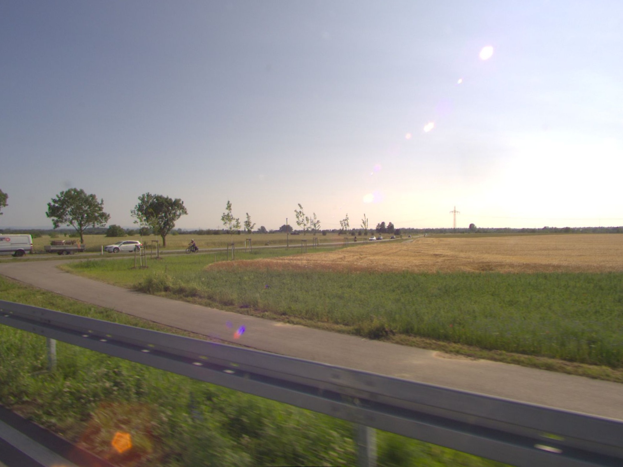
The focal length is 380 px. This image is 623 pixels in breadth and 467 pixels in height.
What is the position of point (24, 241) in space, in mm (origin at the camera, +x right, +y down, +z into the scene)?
(-30595, 819, 40064)

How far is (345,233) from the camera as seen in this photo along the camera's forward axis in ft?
227

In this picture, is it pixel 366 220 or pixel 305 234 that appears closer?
pixel 305 234

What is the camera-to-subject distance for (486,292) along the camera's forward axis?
19.9 meters

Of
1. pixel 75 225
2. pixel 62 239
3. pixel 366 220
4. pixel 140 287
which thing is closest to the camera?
pixel 140 287

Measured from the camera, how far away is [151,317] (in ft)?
45.6

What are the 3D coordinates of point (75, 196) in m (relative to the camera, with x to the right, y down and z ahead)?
(-35.01, -5.25, 56.00)

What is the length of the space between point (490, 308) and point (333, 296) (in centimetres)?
661

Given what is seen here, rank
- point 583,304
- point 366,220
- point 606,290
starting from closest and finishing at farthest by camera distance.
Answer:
point 583,304
point 606,290
point 366,220

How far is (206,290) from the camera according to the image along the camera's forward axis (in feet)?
60.3

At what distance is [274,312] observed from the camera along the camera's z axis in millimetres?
15446

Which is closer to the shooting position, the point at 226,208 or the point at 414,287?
the point at 414,287

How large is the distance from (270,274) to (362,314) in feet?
35.3

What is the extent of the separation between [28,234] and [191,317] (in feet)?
121

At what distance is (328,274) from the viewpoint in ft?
83.5

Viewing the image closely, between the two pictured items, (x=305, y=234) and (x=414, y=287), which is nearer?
(x=414, y=287)

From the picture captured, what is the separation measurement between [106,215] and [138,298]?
49.9 meters

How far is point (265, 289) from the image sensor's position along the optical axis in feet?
62.2

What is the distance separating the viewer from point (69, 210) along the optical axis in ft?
184

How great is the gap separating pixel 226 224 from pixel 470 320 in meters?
27.1

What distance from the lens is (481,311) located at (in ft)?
49.2

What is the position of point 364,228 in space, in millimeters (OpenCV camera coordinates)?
(10663, -1005, 77734)

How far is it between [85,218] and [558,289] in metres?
63.5
